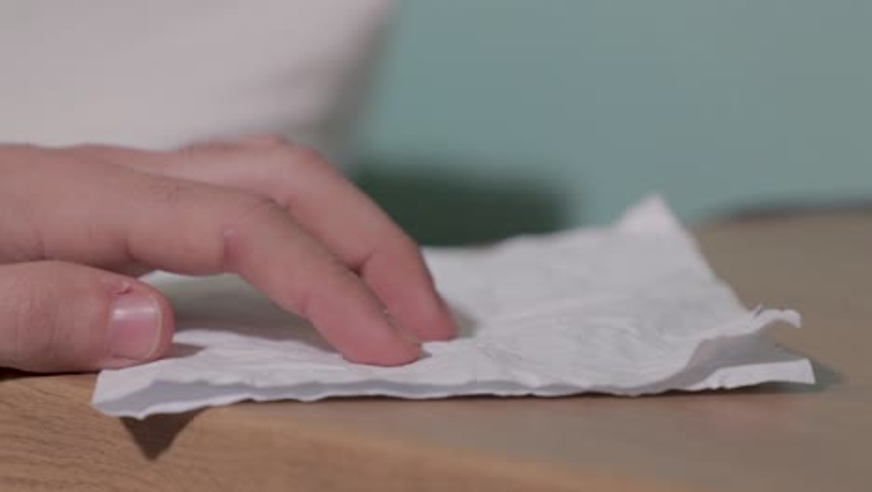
3D dist the crumpled white paper at (502, 338) to the spot at pixel (164, 217) (inches): 3.4
the spot at pixel (8, 183) z-depth (inches): 21.5
distance from camera to the crumpled white paper at (502, 338) (inches): 21.1
distance camera to the spot at pixel (293, 237) (inches): 20.4
the spot at pixel (32, 377) depth estimate (inches): 19.8
3D distance between the spot at pixel (293, 237) and the spot at pixel (32, 377) (inches): 2.7
depth reading for the spot at pixel (164, 217) (inches): 20.6
